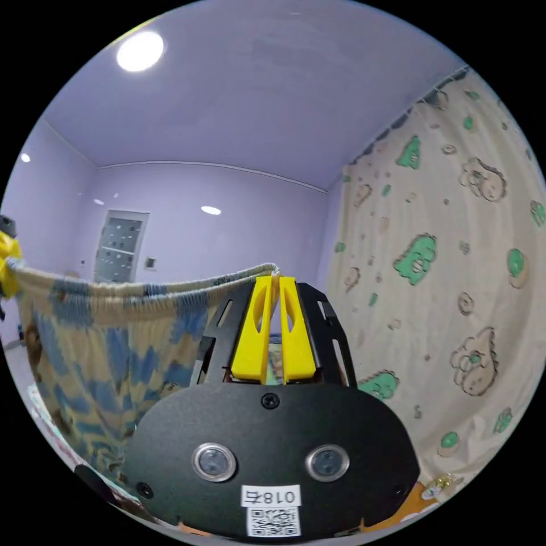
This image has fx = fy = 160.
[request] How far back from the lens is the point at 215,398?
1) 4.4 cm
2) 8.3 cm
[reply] 1
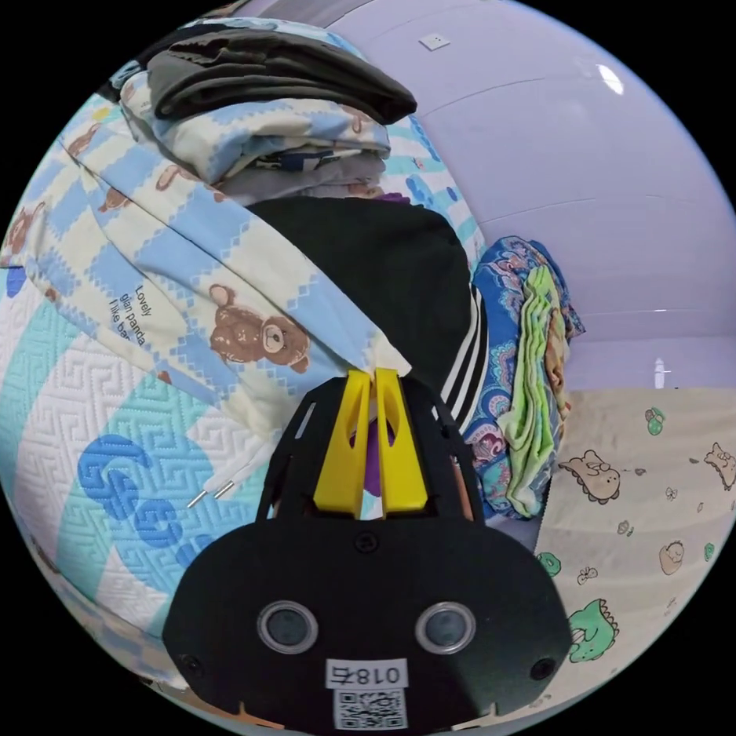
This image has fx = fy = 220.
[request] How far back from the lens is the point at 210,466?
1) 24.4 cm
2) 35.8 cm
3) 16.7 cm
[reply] 3
